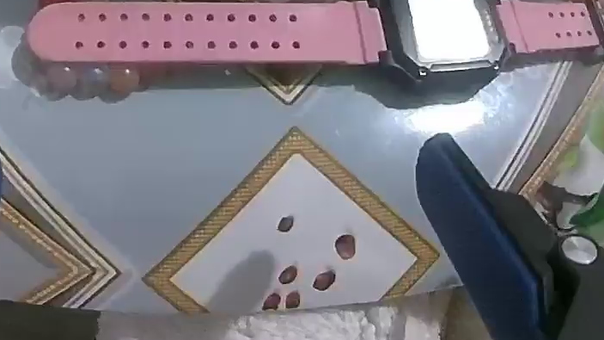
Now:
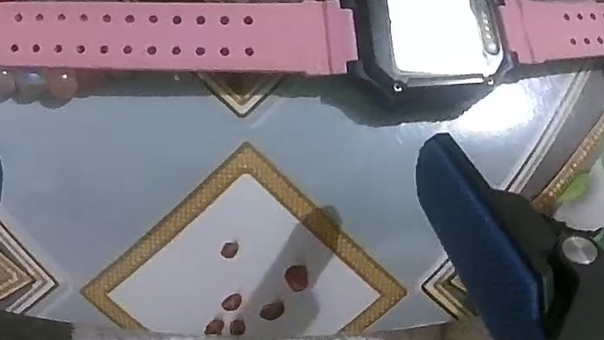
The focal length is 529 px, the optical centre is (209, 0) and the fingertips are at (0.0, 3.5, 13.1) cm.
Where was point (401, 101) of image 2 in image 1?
[425, 85]
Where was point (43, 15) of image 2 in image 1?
[105, 14]
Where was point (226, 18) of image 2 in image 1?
[274, 16]
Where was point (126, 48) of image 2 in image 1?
[188, 43]
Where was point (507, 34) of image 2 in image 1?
[505, 28]
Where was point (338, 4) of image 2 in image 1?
[367, 4]
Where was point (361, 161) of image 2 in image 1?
[393, 140]
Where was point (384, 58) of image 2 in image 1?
[409, 47]
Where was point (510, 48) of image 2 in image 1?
[508, 40]
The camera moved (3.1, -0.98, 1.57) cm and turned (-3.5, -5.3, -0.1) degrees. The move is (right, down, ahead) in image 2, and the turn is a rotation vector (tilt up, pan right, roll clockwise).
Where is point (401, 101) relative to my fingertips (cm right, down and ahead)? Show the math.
Same point in image 1: (425, 85)
Lens distortion: too large to triangulate
Depth ≈ 14.1 cm
Right of the camera ≈ 5.4 cm
Down from the camera ≈ 2.8 cm
From the fingertips = (right, down, depth) − fingertips = (5.4, 2.8, 14.1) − (0.0, 3.5, 13.1) = (5.4, -0.7, 1.0) cm
Between the fingers? no
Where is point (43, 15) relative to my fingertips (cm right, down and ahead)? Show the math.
Same point in image 1: (105, 14)
Lens distortion: small
Corrected for the turn = (105, 14) rotated by (3.5, 5.3, 0.1) degrees = (155, -18)
Disparity in x = 155 − 43 = 112 px
Pixels from centre = 155 − 209 = -54 px
Depth = (focal length × move right − pixels from centre × move ahead) ÷ disparity = (529 × 3.1 − (-54) × 1.57) ÷ 112 = (1639.9 − (-84.78)) ÷ 112 = 1724.68 ÷ 112 = 15.4 cm
Right of the camera ≈ -5.0 cm
Down from the camera ≈ 0.4 cm
From the fingertips = (right, down, depth) − fingertips = (-5.0, 0.4, 15.4) − (0.0, 3.5, 13.1) = (-5.0, -3.1, 2.3) cm
Between the fingers? no
